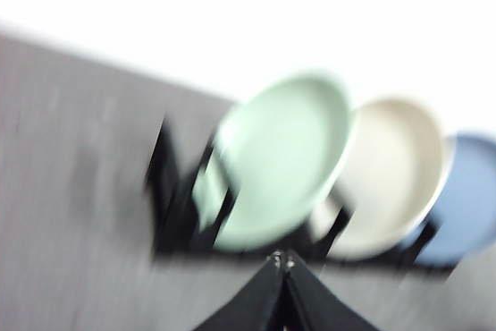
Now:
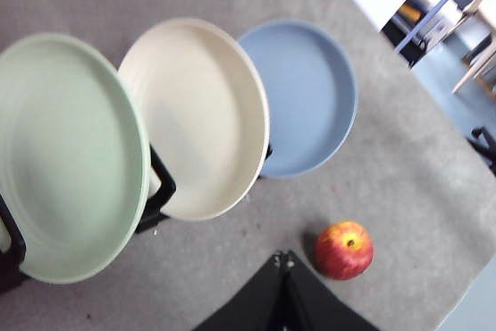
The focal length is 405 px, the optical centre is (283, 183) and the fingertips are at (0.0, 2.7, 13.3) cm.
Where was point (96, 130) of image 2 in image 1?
[308, 141]
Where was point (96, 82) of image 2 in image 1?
[323, 106]
